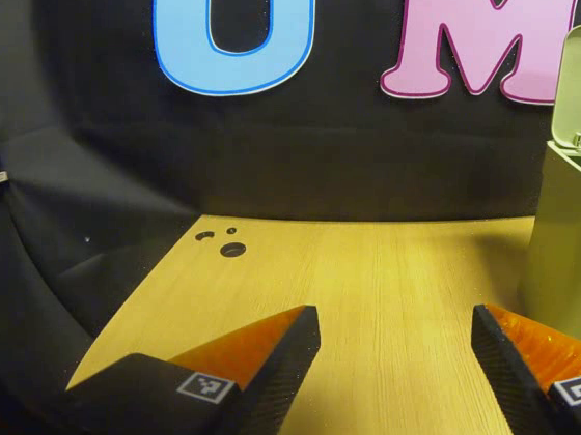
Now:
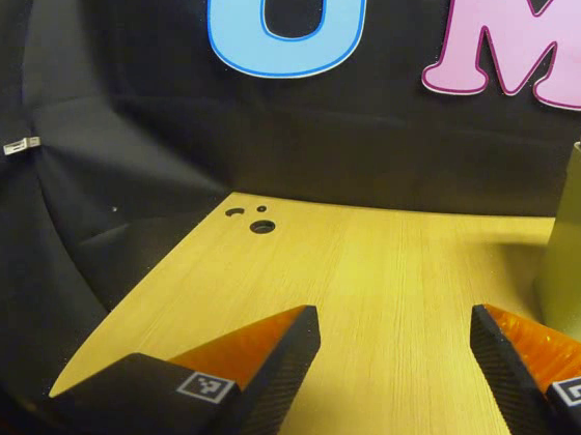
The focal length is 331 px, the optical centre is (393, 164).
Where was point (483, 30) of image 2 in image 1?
[442, 28]
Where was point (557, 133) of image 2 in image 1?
[529, 130]
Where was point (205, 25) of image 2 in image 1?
[153, 45]
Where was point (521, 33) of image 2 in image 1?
[482, 28]
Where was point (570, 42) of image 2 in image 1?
[535, 34]
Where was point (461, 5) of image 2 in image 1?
[416, 3]
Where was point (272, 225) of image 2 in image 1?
[243, 247]
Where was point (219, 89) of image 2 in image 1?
[174, 111]
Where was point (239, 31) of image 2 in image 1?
[186, 49]
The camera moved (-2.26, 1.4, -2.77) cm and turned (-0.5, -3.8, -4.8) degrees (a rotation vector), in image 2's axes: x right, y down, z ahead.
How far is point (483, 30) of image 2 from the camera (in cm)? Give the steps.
Same point in image 1: (442, 28)
Lens distortion: too large to triangulate
Depth ≈ 50.5 cm
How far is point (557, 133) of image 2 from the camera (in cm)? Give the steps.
Same point in image 1: (529, 130)
Lens distortion: too large to triangulate
Depth ≈ 60.3 cm
